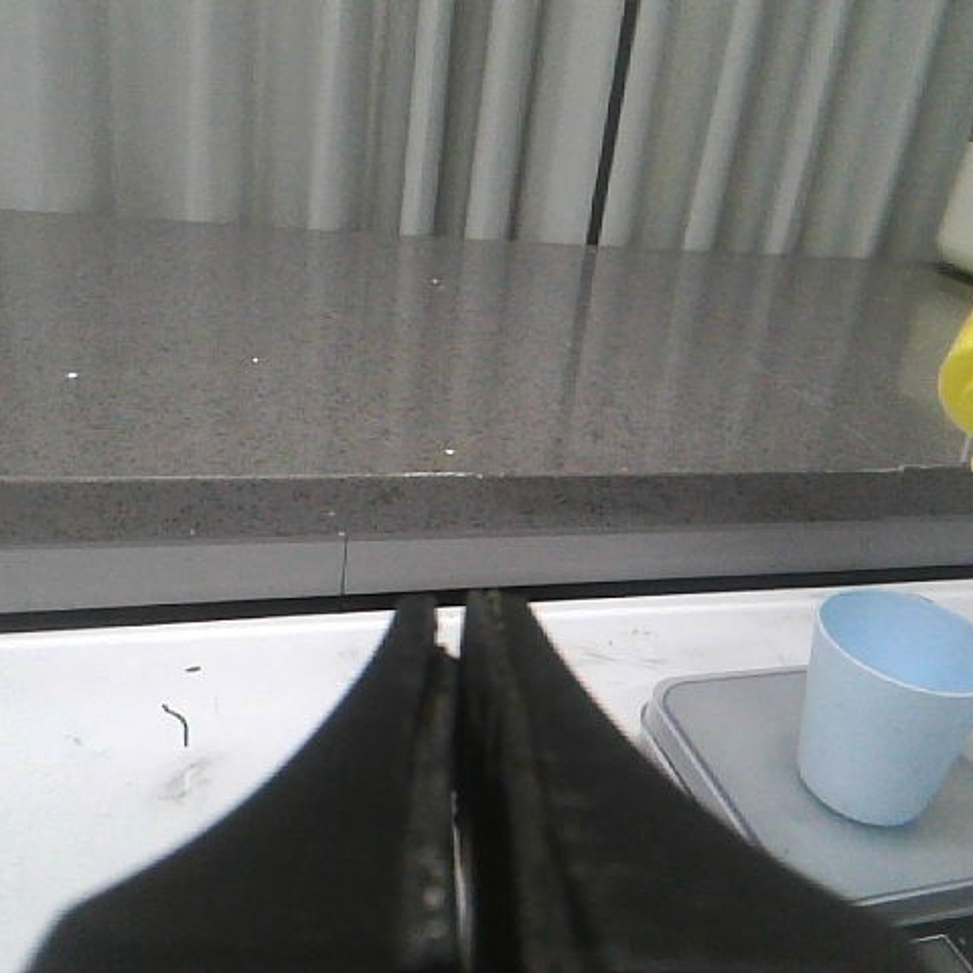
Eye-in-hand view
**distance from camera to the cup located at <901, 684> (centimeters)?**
39.8

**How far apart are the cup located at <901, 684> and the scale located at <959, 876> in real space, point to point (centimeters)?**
9.4

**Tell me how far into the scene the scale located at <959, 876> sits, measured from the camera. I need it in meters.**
0.418

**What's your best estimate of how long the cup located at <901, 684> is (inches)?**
4.0

